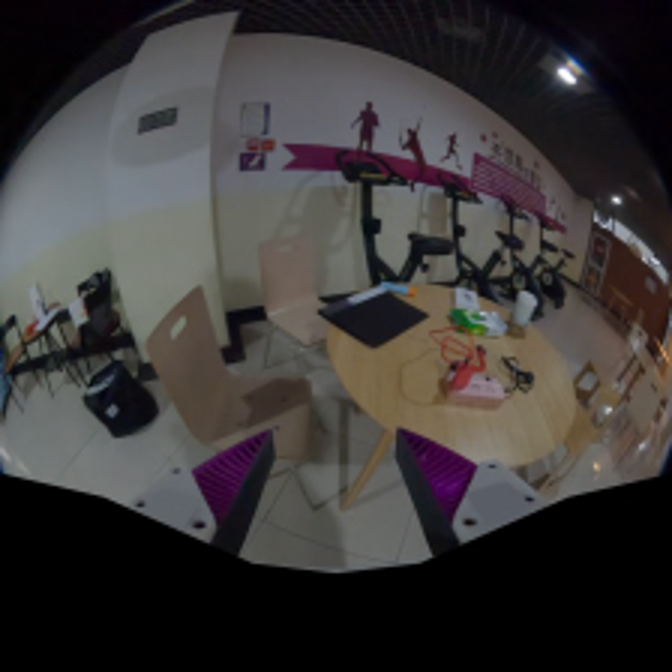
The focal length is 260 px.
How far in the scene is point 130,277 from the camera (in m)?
1.183

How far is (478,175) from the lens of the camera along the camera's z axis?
2365 millimetres

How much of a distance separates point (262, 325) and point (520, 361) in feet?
6.425

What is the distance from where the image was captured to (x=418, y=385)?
60.9cm

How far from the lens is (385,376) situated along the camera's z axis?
63.2 cm

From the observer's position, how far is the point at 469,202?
211.3 cm

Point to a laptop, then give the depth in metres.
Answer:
[376, 307], 0.900 metres

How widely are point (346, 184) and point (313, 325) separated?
1.303 m

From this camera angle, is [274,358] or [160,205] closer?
[160,205]

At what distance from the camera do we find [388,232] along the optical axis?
2.383 metres

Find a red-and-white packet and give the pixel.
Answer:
(472,373)

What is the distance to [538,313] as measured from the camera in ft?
8.900

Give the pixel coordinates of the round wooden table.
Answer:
[421, 409]

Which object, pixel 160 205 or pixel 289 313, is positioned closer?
pixel 160 205

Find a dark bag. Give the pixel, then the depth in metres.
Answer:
[121,397], 1.122 metres

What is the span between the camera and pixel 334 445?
1295 millimetres

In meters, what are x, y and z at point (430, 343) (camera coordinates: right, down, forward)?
(0.286, 0.025, 0.764)

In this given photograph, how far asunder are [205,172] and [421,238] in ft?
4.149

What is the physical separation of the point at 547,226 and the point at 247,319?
4.884 metres

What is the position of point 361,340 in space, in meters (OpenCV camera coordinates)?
(0.072, 0.015, 0.745)

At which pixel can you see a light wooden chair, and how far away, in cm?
(205, 367), 88.2 cm

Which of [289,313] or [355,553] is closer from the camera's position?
[355,553]
